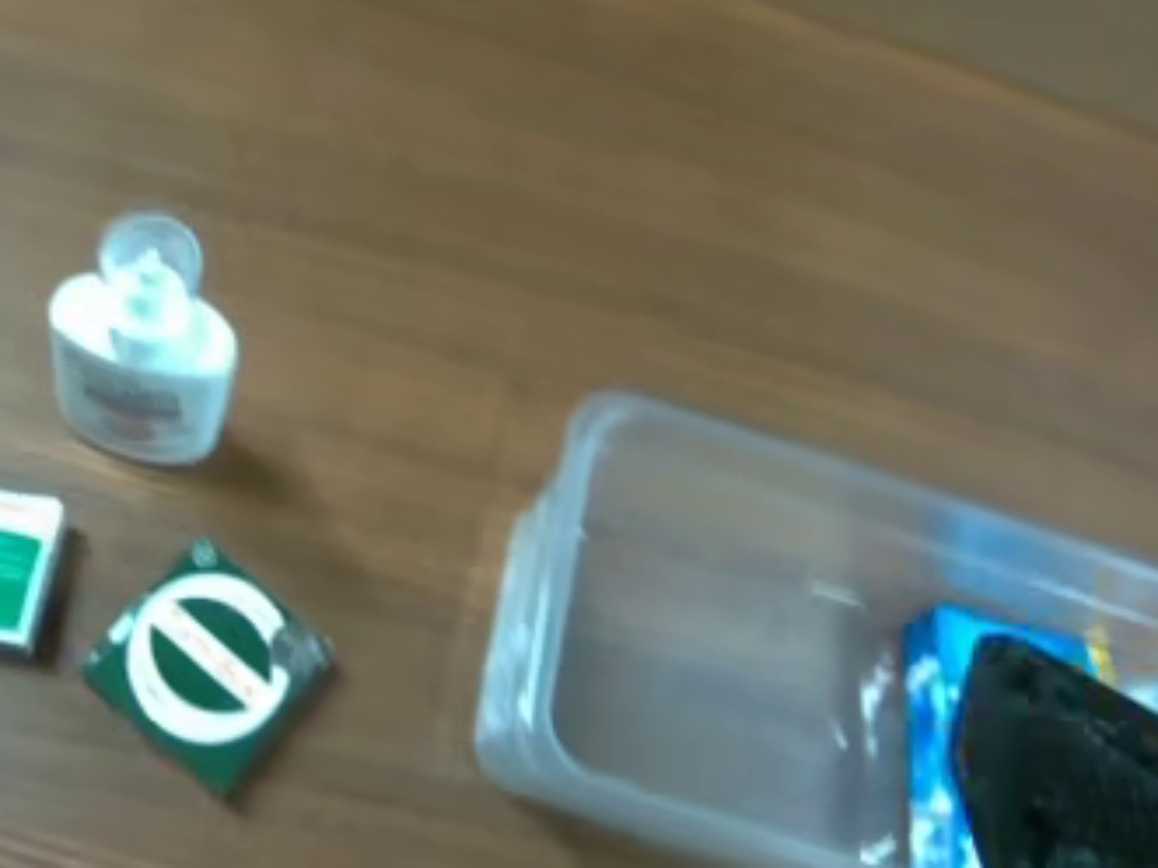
How much jaw opening does the green square packet require? -> My estimate is 6.9 centimetres.
Could you estimate how far the green square packet is from the camera? -> 39.0 centimetres or so.
Taking depth into account, what's the distance between the container seen at (694, 677) and the green square packet seen at (204, 670)? -> 19.8 centimetres
